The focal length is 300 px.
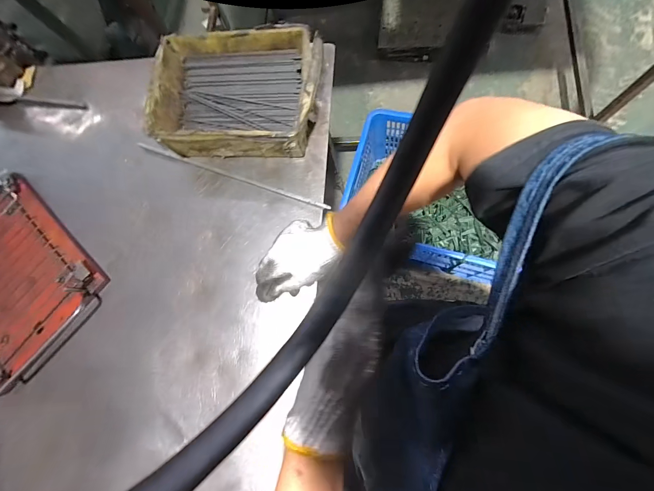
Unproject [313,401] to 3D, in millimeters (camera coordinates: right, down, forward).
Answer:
(-9, 101, 191)

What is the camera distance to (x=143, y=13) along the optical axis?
4.710 ft

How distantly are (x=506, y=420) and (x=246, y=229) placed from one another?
40.0cm

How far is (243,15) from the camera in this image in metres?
1.419

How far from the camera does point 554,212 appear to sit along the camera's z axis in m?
0.150

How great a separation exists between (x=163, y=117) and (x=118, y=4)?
1.488m

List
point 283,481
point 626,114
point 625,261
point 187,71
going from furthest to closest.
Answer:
point 626,114 → point 187,71 → point 283,481 → point 625,261

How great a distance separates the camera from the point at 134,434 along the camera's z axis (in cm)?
43.3

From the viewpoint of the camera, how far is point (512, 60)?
3.766 feet

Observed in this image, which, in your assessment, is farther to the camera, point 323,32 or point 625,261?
point 323,32

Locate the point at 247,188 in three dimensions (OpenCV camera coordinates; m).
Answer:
(-0.126, -0.090, 0.471)

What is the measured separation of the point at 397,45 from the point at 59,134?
3.996 ft

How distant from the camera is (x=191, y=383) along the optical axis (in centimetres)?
43.2

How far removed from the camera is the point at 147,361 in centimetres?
44.8

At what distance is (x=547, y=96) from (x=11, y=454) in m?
1.737

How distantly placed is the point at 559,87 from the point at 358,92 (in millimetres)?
768

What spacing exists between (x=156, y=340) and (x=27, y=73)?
61.2cm

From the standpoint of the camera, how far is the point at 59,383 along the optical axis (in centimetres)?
46.9

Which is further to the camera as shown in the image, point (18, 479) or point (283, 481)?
point (18, 479)

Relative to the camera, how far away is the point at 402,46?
48.42 inches

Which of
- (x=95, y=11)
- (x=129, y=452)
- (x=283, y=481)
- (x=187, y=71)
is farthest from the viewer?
(x=95, y=11)

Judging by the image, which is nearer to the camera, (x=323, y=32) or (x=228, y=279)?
(x=228, y=279)

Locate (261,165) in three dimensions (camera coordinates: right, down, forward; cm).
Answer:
(-10.7, -12.9, 47.9)
